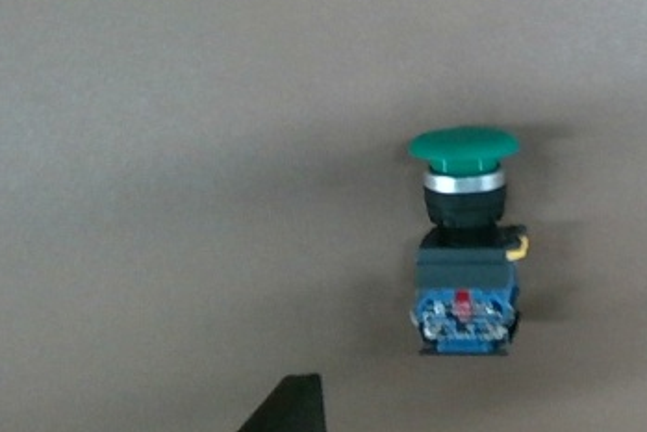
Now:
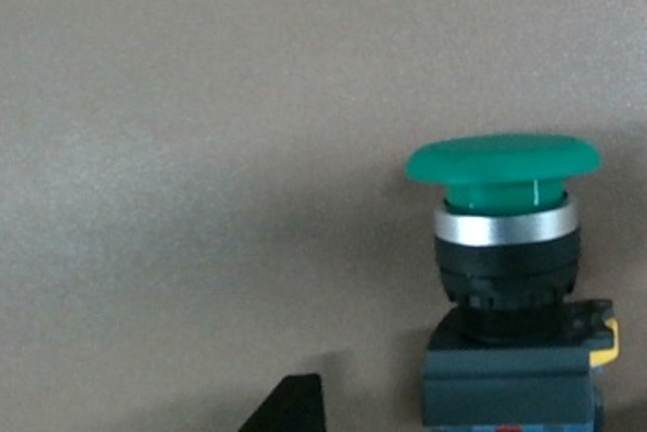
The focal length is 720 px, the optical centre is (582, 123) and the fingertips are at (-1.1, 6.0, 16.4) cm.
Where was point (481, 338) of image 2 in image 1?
[449, 242]
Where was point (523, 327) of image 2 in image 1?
[472, 237]
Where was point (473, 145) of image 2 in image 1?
[446, 134]
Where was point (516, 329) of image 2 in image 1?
[468, 237]
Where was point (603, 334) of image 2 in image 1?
[516, 243]
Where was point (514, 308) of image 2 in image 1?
[466, 227]
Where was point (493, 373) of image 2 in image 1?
[455, 261]
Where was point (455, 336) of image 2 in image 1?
[434, 241]
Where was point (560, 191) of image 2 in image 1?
[495, 164]
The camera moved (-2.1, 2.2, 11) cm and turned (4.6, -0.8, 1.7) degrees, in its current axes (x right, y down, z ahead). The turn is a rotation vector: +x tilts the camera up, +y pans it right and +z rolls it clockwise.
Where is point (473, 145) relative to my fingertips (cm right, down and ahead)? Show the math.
Same point in image 1: (446, 134)
Lens distortion: small
Without the rotation = (446, 134) rotated by (-4.6, 0.8, -1.7) degrees = (457, 196)
Disparity in y = 196 − 145 = 51 px
Pixels from centre = 196 − 123 = 73 px
Depth = (focal length × move down − pixels from centre × move ahead) / disparity = (720 × 2.2 − 73 × 11) / 51 = (1584 − 803) / 51 = 781 / 51 = 15.3 cm
Right of the camera = (x − centre x) × depth / focal length = (473 − 582) × 15.3 / 720 = -2.3 cm
Down from the camera = (y − centre y) × depth / focal length = (145 − 123) × 15.3 / 720 = 0.5 cm
From the fingertips = (right, down, depth) − fingertips = (-2.3, 0.5, 15.3) − (-1.1, 6.0, 16.4) = (-1.2, -5.5, -1.1) cm
If I closed now, would that point be between the fingertips? no
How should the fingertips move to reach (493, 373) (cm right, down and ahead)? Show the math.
Same point in image 1: (455, 261)
Lens distortion: small
Without the rotation = (455, 261) rotated by (-4.6, 0.8, -1.7) degrees = (468, 325)
Disparity in y = 325 − 373 = -48 px
Pixels from centre = 325 − 123 = 202 px
Depth = (focal length × move down − pixels from centre × move ahead) / disparity = (720 × 2.2 − 202 × 11) / (-48) = (1584 − 2222) / (-48) = -638 / (-48) = 13.3 cm
Right of the camera = (x − centre x) × depth / focal length = (493 − 582) × 13.3 / 720 = -1.6 cm
Down from the camera = (y − centre y) × depth / focal length = (373 − 123) × 13.3 / 720 = 4.6 cm
From the fingertips = (right, down, depth) − fingertips = (-1.6, 4.6, 13.3) − (-1.1, 6.0, 16.4) = (-0.5, -1.4, -3.1) cm
If I closed now, would that point be between the fingertips? maybe
